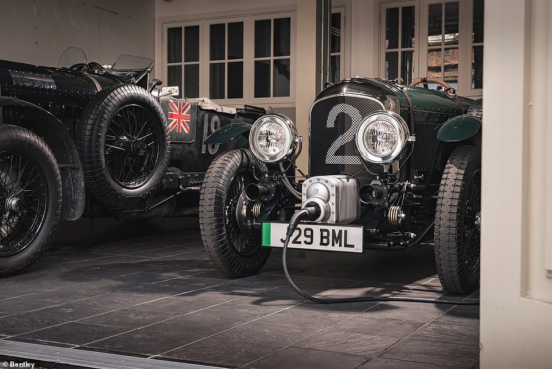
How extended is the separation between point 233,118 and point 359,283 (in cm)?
304

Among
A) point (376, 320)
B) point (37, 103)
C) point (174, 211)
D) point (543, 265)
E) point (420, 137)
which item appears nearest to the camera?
point (543, 265)

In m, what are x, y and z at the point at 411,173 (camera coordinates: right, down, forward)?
(0.88, -0.07, 4.29)

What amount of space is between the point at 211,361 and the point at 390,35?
25.2 feet

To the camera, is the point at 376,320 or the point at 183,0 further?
the point at 183,0

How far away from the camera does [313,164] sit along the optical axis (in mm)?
4141

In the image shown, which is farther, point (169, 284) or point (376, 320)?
point (169, 284)

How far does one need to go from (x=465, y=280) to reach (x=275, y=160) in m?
1.25

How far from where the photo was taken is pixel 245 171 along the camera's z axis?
425 centimetres

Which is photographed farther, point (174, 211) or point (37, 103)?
point (174, 211)

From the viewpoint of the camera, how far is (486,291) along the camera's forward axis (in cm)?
198

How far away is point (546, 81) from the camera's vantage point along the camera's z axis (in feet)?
6.02

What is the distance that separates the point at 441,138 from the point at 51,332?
2203 millimetres

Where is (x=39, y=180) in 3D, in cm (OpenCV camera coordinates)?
(-153, -3, 427)

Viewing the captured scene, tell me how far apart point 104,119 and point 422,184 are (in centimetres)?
221

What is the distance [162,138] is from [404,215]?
222 cm

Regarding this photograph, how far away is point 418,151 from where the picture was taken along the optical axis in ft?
14.4

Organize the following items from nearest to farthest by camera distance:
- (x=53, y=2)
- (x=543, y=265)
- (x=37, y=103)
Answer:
(x=543, y=265)
(x=37, y=103)
(x=53, y=2)

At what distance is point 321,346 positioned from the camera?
99.8 inches

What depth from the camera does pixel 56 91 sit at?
4906 mm

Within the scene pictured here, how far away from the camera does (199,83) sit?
10.2 metres

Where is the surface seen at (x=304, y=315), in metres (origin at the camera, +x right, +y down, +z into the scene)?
(0.13, 0.61, 3.08)

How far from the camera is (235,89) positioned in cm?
995
